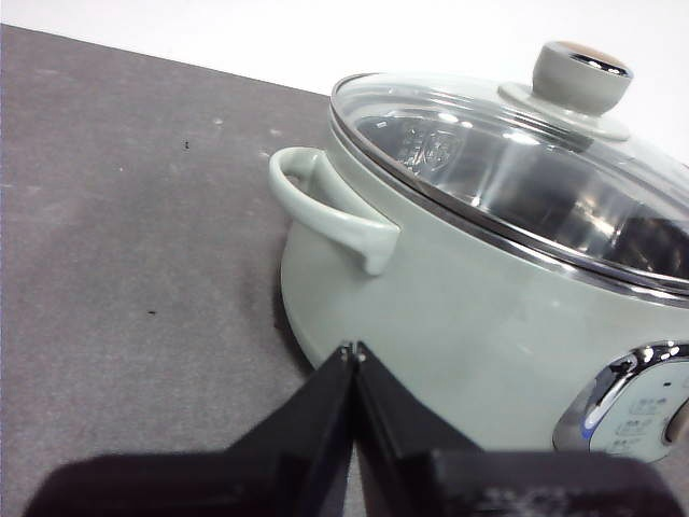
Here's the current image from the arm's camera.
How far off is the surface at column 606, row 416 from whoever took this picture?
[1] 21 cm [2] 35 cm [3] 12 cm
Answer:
1
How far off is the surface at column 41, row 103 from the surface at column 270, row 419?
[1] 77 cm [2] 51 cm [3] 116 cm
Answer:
2
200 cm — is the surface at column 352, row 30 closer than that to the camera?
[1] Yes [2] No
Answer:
1
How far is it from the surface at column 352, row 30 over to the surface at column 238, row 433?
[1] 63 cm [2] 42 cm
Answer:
1
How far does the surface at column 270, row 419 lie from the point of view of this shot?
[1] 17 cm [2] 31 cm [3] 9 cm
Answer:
3
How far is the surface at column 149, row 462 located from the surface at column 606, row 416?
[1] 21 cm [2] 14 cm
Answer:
1
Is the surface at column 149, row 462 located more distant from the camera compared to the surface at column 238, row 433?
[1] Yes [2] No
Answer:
2
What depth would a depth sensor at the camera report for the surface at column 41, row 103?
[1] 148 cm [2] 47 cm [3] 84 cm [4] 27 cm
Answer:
2
